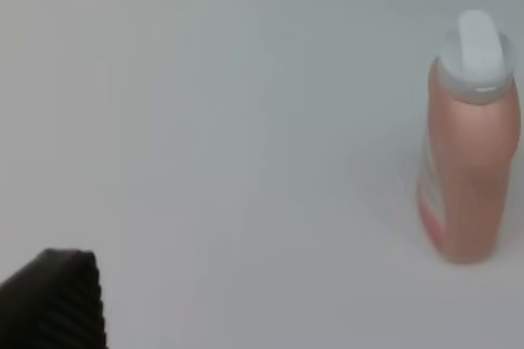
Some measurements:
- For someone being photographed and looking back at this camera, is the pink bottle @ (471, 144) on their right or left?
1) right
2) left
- 2)
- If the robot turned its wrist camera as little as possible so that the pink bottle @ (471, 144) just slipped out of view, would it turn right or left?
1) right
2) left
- 2)
